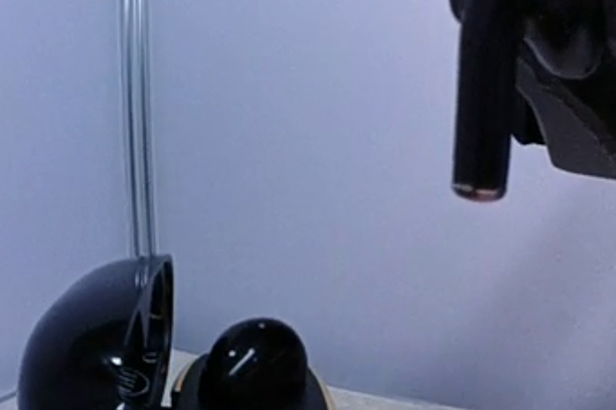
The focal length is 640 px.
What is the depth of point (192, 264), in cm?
95.1
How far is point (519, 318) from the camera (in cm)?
70.3
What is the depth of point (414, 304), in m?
0.773
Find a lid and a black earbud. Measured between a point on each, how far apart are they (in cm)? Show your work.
Lid: at (94, 369), depth ≈ 8.4 cm
Black earbud: at (255, 365), depth ≈ 8.3 cm
Gap in the image plane ≈ 2.2 cm
Depth gap = 8.4 - 8.3 = 0.1 cm
Distance = √(gap in the image plane² + depth gap²) = √(2.2² + 0.1²) = 2.2 cm
